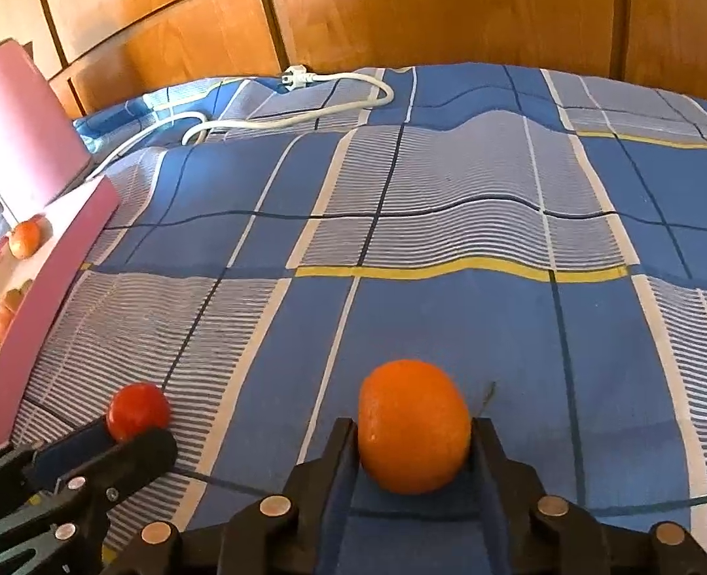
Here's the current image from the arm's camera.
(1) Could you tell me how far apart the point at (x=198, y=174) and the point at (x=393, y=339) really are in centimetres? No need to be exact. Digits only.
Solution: 23
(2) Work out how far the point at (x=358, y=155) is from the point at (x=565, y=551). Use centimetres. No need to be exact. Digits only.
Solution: 25
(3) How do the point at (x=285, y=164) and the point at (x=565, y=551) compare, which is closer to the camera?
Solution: point at (x=565, y=551)
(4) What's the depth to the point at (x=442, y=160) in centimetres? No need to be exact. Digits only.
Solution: 24
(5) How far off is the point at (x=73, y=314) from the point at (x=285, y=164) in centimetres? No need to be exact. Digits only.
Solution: 18
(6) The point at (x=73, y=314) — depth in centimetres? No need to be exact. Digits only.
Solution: 22
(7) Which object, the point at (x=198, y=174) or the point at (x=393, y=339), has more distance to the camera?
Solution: point at (x=198, y=174)
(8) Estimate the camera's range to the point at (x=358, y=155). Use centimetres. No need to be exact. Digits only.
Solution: 26
